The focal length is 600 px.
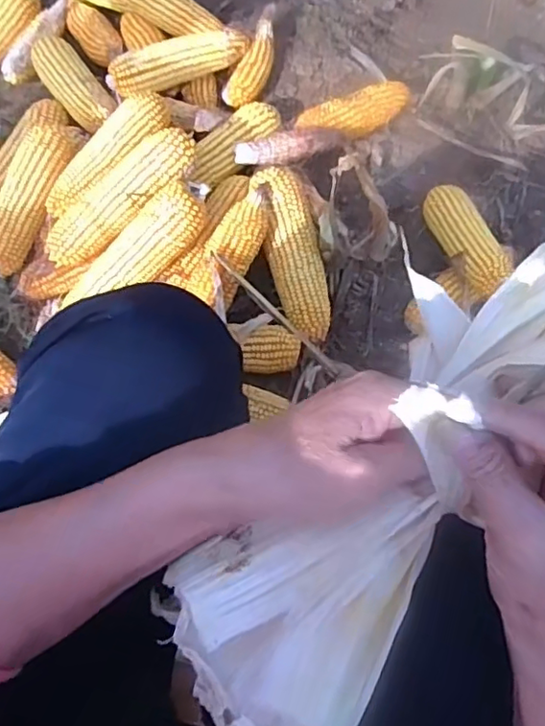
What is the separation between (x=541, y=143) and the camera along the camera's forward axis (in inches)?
34.53

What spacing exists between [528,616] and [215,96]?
760mm

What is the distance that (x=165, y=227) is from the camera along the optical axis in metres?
0.647

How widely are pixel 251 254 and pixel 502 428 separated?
1.502 feet

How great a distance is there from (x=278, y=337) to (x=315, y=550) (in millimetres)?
414

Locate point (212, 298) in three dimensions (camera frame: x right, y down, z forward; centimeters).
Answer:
(-6.6, -7.1, 65.2)

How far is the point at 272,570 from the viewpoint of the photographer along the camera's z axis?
0.979 ft

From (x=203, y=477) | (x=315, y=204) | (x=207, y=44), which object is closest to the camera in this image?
(x=203, y=477)

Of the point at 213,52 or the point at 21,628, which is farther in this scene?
the point at 213,52

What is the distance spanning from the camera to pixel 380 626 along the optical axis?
29.6 centimetres

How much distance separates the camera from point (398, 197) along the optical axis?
83.7cm

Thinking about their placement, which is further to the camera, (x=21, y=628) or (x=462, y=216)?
(x=462, y=216)

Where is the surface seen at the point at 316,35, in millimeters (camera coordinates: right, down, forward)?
(62, -470, 839)

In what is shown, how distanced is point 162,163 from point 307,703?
22.16 inches

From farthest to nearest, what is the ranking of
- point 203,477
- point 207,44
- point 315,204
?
1. point 207,44
2. point 315,204
3. point 203,477

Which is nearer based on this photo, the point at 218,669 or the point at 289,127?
the point at 218,669

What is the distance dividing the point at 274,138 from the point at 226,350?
455 millimetres

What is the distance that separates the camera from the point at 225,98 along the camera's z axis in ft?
2.671

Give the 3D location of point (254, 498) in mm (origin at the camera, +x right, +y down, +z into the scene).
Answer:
(-8, 61, 273)

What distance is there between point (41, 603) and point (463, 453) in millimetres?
206

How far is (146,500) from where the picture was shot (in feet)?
0.913

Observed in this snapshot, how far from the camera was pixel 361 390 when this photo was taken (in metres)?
0.277

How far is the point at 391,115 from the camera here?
821 millimetres
